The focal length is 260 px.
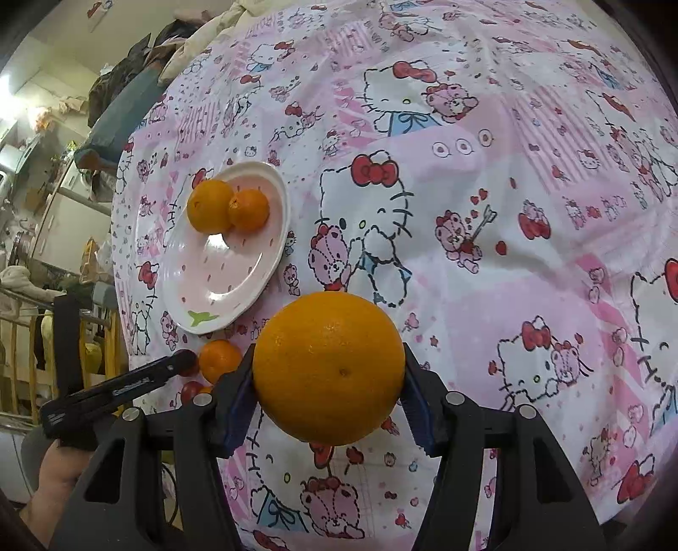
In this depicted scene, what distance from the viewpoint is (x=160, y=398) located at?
0.837ft

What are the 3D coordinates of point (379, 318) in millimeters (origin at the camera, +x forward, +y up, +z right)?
(96, -13, 19)

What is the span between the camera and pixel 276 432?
0.634 feet

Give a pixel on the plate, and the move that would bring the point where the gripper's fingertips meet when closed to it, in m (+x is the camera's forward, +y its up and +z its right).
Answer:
[182, 305], offset (0.137, 0.010, -0.167)

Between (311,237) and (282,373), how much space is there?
155 mm

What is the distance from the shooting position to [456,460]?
48mm

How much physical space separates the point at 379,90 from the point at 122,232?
50.5cm

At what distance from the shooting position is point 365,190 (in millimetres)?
202

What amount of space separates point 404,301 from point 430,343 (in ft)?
0.12

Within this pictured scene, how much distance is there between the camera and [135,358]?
287 mm

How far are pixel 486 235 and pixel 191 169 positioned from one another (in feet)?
1.36

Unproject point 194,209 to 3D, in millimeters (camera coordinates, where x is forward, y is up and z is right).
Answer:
(248, 79, -144)

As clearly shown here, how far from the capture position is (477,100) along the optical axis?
0.16m

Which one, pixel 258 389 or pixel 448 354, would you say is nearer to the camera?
pixel 258 389

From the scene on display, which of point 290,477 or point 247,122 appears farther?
point 247,122

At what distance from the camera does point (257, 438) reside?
19.8cm

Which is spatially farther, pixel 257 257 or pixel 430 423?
pixel 257 257

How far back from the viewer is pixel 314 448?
0.17 metres
